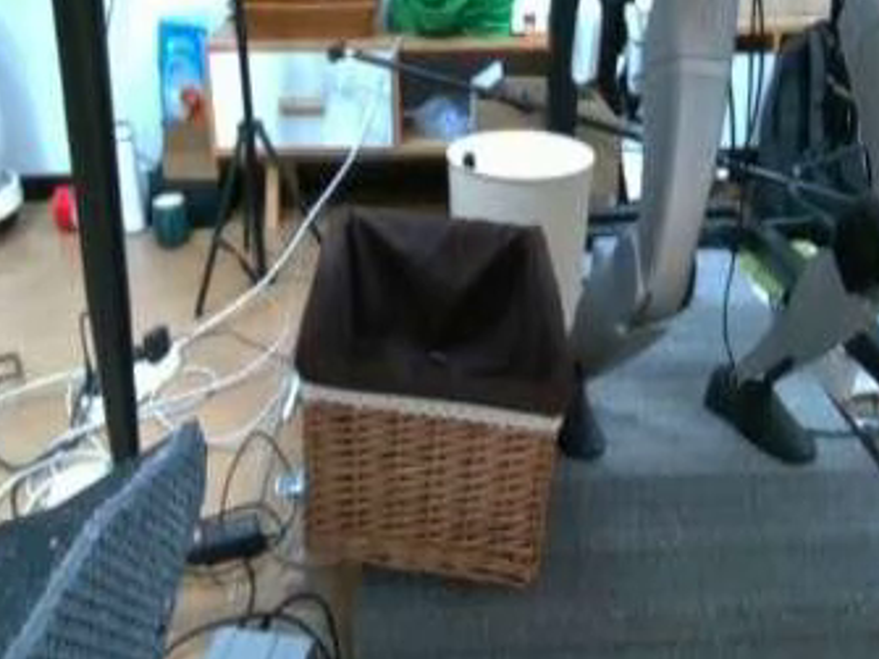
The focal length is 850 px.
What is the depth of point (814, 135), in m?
2.308
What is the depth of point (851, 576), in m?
1.098
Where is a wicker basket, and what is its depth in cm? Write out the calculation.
Location: (429, 421)
Endpoints: (306, 473), (548, 503)
Span in pixels = sqrt((548 - 306)**2 + (503 - 473)**2) = 244 px
Physical span ~ 29.3 cm
Distance = focal length * physical span / span in pixels = 850 * 29.3 / 244 = 102.1 cm
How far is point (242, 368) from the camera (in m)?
1.764
